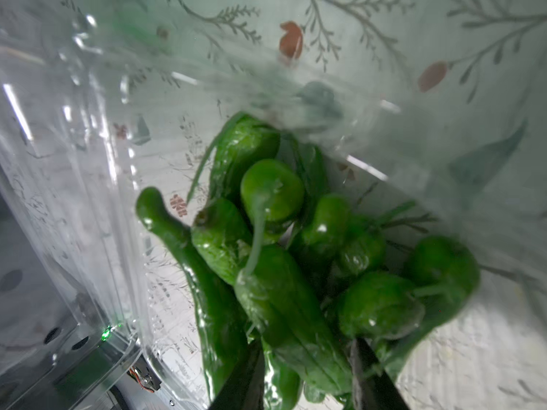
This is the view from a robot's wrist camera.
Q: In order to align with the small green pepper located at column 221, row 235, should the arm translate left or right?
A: left
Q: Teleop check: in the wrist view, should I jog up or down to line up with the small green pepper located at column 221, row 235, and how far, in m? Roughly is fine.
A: up: 0.04 m
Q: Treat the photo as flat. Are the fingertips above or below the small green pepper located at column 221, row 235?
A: below
